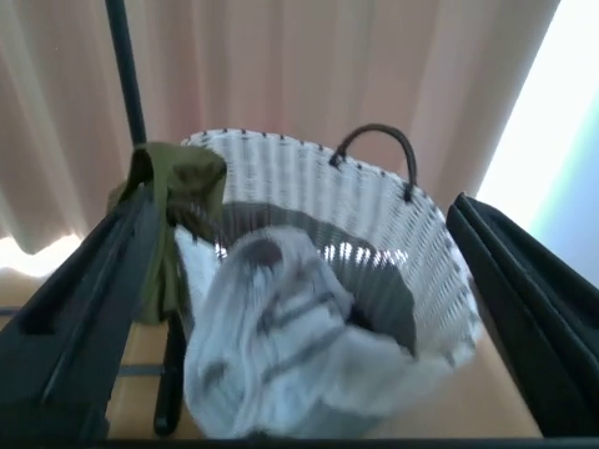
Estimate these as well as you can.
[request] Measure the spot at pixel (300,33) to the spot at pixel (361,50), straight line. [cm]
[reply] My estimate is 12.7 cm.
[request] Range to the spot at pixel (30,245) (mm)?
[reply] 991 mm.
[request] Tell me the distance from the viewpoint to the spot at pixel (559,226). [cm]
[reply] 79.0 cm from the camera.
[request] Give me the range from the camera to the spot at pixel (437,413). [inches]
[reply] Roughly 32.1 in.
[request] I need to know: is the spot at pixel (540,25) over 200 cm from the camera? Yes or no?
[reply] no
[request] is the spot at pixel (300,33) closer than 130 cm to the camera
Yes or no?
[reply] yes
